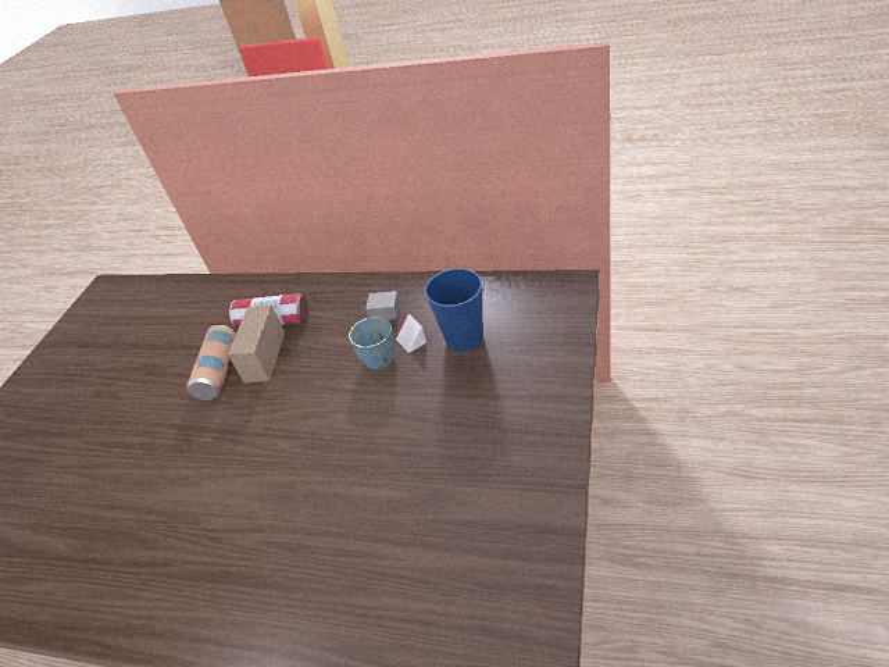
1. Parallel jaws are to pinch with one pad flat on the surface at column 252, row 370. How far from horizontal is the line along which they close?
around 0°
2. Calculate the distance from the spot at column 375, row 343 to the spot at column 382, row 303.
around 8.2 centimetres
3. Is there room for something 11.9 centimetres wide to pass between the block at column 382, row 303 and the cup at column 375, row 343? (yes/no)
no
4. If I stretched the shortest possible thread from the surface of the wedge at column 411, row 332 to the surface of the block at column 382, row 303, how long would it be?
around 3.8 centimetres
